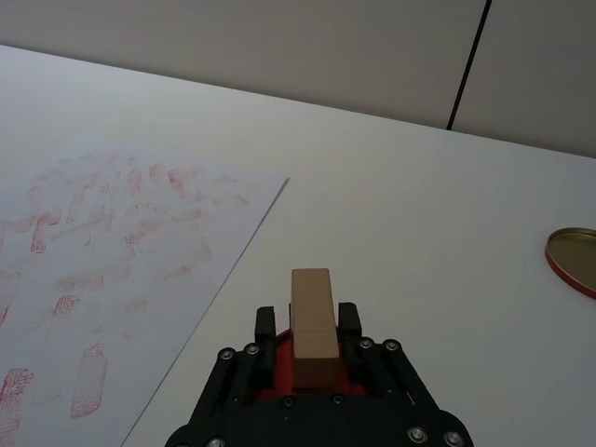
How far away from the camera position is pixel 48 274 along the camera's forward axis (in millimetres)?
222

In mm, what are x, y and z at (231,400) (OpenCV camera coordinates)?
(-22, 59, 121)

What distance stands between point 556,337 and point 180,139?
32.6cm

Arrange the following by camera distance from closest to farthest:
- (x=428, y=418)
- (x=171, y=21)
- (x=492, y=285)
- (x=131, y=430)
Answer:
(x=428, y=418)
(x=131, y=430)
(x=492, y=285)
(x=171, y=21)

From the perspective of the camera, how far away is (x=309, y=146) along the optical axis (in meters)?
0.34

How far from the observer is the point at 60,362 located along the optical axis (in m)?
0.18

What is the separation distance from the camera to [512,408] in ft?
0.56

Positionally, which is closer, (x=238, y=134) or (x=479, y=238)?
(x=479, y=238)

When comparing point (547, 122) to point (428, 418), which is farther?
point (547, 122)

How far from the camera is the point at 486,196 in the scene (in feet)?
0.96

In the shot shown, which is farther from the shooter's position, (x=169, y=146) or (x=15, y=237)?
(x=169, y=146)

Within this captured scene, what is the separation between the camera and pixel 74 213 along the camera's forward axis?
0.26m

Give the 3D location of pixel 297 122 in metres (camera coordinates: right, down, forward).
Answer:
(0.001, -0.103, 0.374)

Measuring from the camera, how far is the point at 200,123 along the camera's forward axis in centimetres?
37.0

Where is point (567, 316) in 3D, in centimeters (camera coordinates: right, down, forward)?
(15.7, 5.4, 21.1)

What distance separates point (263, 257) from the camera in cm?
23.9

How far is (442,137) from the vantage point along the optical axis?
14.16 inches

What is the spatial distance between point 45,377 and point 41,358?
0.040 feet

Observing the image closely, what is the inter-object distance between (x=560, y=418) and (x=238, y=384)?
0.496ft

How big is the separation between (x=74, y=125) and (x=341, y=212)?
284 millimetres

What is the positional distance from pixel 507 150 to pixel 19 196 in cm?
41.9

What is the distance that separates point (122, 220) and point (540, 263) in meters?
0.29

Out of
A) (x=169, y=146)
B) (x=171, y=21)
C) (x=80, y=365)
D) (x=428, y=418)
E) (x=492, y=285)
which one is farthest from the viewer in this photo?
(x=171, y=21)
